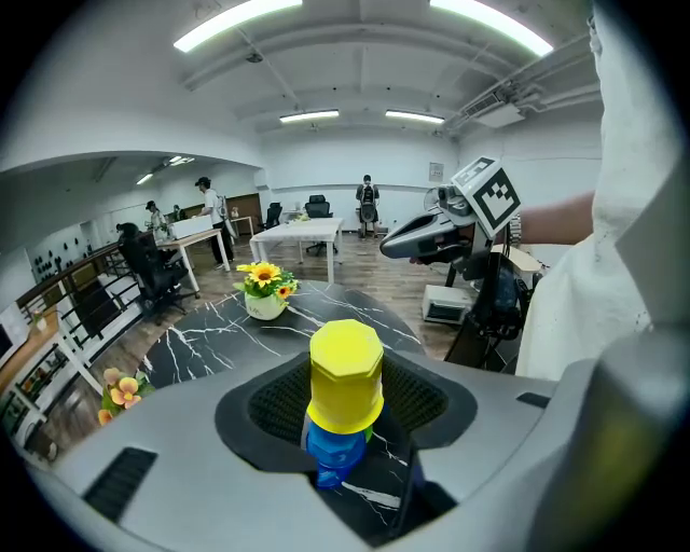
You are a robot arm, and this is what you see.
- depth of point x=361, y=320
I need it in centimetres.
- about 47.9 cm
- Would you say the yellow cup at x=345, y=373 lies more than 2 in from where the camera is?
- yes
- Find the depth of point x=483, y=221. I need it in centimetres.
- about 14.8 cm
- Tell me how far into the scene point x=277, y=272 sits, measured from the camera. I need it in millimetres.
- about 458 mm
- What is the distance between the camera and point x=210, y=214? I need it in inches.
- about 90.5 in
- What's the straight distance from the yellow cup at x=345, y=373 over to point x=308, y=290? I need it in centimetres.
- about 57.3 cm
